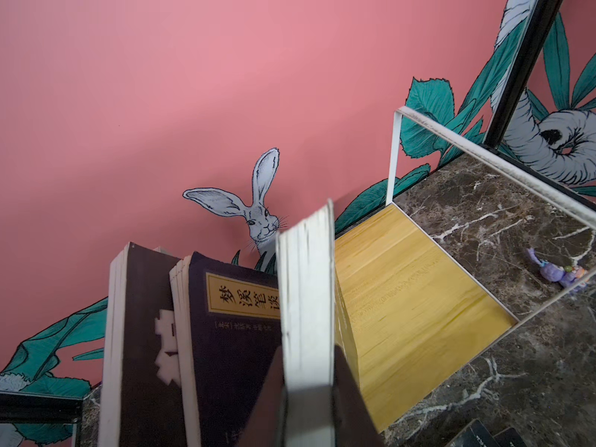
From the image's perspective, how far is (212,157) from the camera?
386 mm

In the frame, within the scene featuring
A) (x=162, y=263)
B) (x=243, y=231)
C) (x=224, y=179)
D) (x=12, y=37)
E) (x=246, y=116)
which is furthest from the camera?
(x=243, y=231)

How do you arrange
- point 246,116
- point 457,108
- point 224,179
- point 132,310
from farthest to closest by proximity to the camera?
point 457,108
point 224,179
point 246,116
point 132,310

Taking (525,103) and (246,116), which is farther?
(525,103)

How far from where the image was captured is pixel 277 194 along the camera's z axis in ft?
1.60

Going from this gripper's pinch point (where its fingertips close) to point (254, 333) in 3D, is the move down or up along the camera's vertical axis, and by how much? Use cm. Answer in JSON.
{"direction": "down", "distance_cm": 3.2}

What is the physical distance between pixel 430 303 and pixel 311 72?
0.34 m

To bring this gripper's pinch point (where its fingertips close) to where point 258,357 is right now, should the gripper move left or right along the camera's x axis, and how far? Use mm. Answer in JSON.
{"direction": "left", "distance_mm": 33}

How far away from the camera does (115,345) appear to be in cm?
14.4

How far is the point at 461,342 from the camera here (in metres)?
0.26

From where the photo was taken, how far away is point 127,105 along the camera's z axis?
303 mm

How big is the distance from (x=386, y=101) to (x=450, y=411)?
0.51 metres

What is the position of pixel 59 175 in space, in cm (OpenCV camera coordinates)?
(-28.7, -5.5, 31.5)

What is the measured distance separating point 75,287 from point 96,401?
0.29 meters

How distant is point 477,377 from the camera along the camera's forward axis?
1.334 ft

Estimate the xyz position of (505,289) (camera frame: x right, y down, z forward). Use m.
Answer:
(0.398, 0.119, 0.464)

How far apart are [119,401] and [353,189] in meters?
0.53

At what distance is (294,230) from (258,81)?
34.0 centimetres

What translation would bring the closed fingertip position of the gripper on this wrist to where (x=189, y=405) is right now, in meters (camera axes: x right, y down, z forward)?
(-0.063, 0.044, 0.045)

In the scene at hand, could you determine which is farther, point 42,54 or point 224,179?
point 224,179

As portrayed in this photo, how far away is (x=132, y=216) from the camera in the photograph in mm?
386

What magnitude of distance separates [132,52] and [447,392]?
2.034ft

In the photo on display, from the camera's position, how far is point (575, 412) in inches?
13.93

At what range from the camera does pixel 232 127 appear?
0.37m

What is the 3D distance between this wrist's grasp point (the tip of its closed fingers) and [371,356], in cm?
21.7

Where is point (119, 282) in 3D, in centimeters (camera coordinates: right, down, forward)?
(-11.7, 3.6, 17.2)

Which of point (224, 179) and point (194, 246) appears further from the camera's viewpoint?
point (194, 246)
